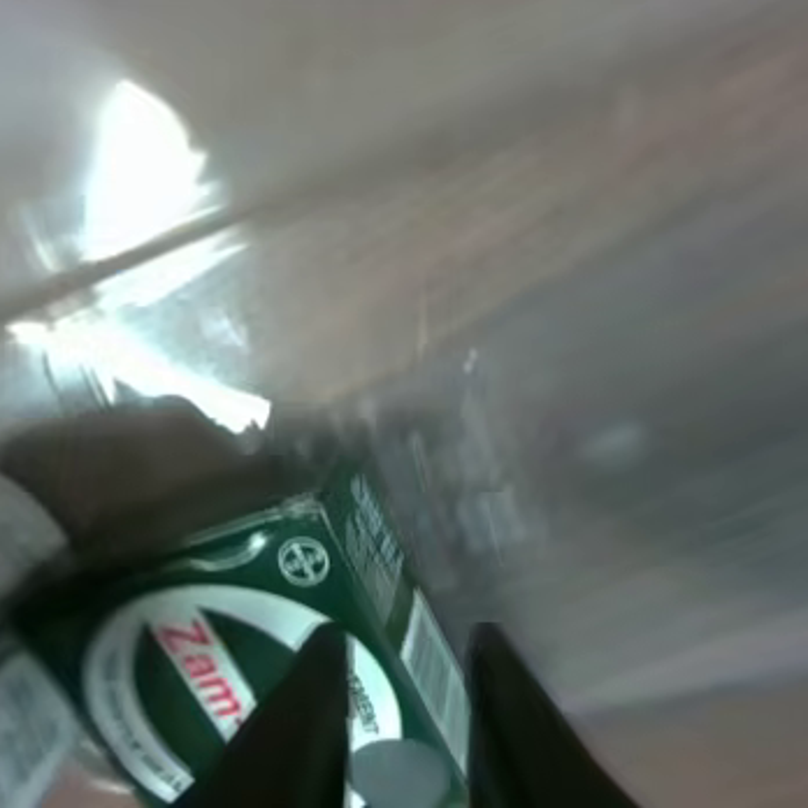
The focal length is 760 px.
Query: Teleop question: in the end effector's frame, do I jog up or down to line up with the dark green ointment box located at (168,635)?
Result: down
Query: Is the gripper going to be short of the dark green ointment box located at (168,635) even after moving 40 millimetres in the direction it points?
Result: no
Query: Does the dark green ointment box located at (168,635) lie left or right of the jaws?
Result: left
